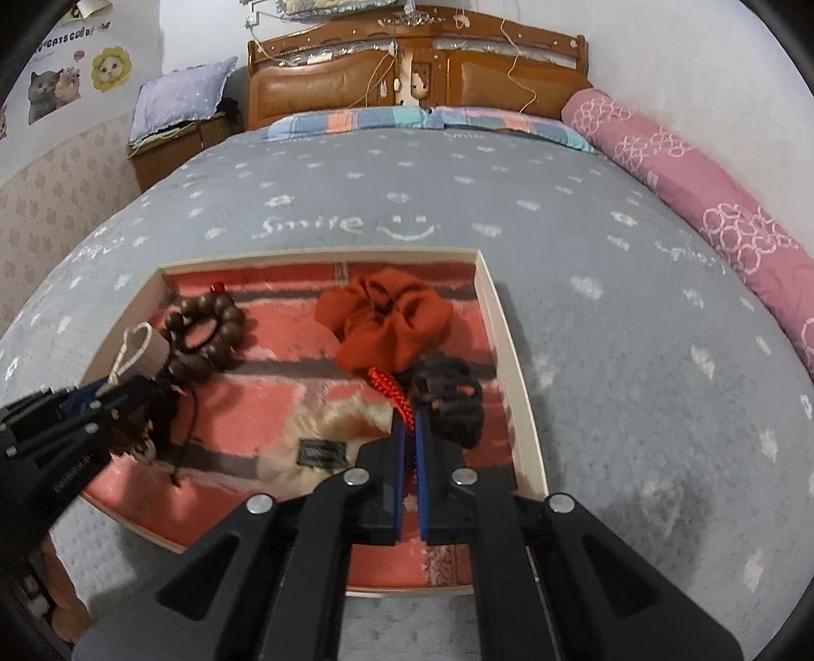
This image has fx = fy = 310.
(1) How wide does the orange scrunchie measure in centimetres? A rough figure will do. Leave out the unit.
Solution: 6
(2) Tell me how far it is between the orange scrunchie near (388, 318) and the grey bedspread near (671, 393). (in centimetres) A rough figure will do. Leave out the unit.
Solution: 23
